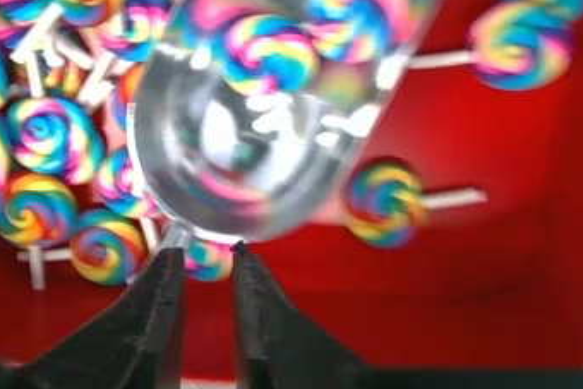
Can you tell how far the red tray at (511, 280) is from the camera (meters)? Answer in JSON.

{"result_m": 0.220}

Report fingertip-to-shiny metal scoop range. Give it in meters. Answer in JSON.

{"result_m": 0.040}

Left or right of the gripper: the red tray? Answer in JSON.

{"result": "right"}

